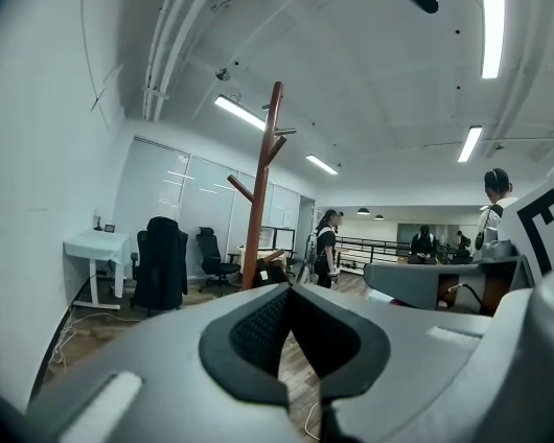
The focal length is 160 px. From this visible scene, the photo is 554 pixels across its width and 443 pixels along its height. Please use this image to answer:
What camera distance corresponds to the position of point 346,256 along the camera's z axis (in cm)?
462.9

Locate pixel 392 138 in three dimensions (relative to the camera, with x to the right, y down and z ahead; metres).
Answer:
(2.737, -1.949, 2.879)

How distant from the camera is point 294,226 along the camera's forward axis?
4.557 metres

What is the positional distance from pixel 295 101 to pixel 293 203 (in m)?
2.635

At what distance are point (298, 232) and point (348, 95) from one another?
12.714 feet

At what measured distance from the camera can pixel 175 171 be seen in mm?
2421

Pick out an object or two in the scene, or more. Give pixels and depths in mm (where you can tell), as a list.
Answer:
- standing person (325, 246)
- desk (96, 248)
- draped chair (162, 262): 1408 mm

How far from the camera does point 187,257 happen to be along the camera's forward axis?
8.794 ft

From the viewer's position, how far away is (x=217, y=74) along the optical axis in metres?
1.246

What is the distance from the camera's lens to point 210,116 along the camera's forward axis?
2.614 m

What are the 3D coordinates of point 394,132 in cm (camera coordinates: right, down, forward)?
(262.9, -198.1, 265.5)

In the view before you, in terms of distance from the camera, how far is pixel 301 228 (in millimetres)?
5041

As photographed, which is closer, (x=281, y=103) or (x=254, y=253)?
(x=254, y=253)

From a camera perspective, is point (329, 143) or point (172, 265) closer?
point (172, 265)

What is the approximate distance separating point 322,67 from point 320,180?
374.7 centimetres

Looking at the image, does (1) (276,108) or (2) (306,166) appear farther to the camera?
(2) (306,166)

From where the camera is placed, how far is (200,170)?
8.919ft

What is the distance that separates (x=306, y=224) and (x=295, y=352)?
4.087 meters
